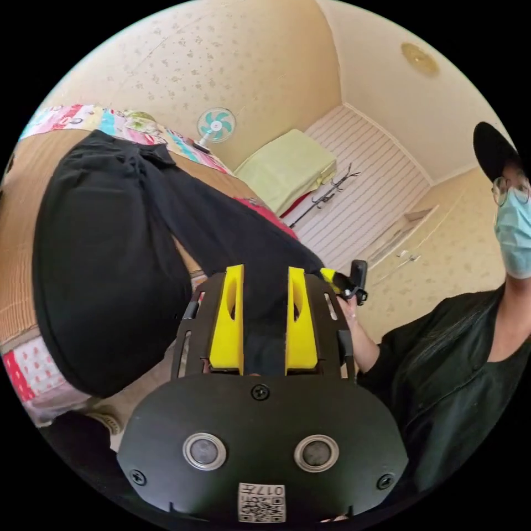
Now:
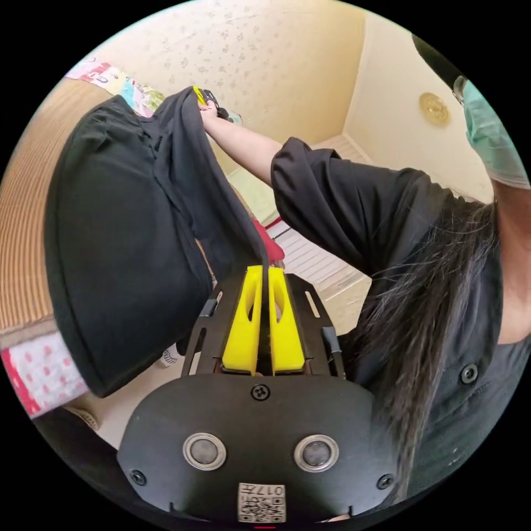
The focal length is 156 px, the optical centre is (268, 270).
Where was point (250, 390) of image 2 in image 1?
on the gripper
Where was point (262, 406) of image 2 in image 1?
on the gripper
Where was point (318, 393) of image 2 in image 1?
on the gripper
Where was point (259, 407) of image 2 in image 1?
on the gripper
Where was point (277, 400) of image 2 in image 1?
on the gripper
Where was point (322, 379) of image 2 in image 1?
on the gripper
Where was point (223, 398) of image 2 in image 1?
on the gripper
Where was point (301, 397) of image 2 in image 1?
on the gripper
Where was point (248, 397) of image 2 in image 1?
on the gripper
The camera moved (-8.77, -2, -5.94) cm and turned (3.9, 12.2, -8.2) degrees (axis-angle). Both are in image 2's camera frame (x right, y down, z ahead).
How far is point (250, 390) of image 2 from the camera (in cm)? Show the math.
Same point in image 1: it moves with the camera, so can't triangulate
Estimated depth ≈ 4.6 cm
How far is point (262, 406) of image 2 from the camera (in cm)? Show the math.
Same point in image 1: it moves with the camera, so can't triangulate
Estimated depth ≈ 4.1 cm
